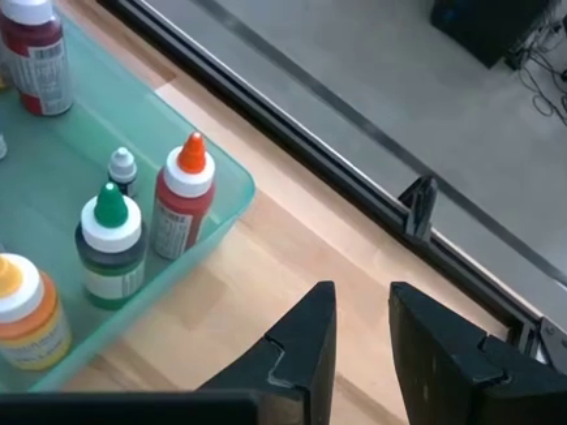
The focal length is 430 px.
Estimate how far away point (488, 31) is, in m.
2.40
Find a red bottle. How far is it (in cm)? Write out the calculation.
Pixel: (185, 188)
Opposite edges: (155, 192), (213, 199)
Apparent size = sqrt((213 - 155)**2 + (199 - 192)**2) = 58 px
Actual size ~ 3.3 cm
Distance = focal length * actual size / apparent size = 430 * 3.3 / 58 = 24.5 cm
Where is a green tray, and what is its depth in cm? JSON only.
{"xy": [35, 188], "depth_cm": 29.2}
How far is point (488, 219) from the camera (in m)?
1.90
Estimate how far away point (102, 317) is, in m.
0.27
